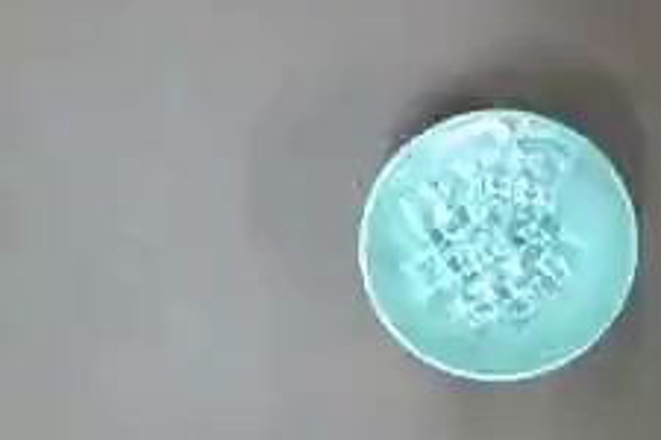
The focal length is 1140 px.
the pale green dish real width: 13.8cm
